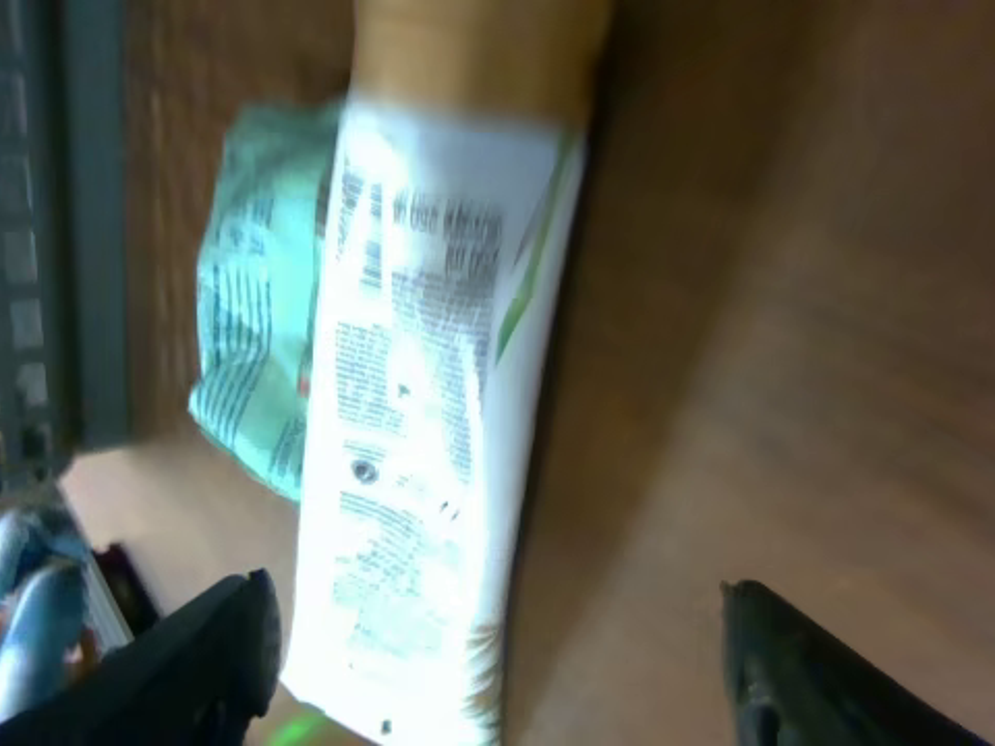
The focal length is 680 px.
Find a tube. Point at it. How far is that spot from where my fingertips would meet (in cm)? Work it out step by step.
Where the fingertips would meet: pixel (483, 617), depth: about 9.5 cm
Tube: pixel (457, 177), depth: about 12.7 cm
Ahead = object depth - fingertip depth = 12.7 - 9.5 = 3.2 cm
Right of the fingertips: about -0.5 cm
Down from the fingertips: about -7.1 cm
Distance = sqrt(ahead^2 + right^2 + down^2) = sqrt(3.2^2 + (-0.5)^2 + (-7.1)^2) = 7.8 cm
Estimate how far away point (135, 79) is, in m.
0.334
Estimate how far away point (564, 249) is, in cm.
14.0
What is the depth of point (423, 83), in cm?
12.4
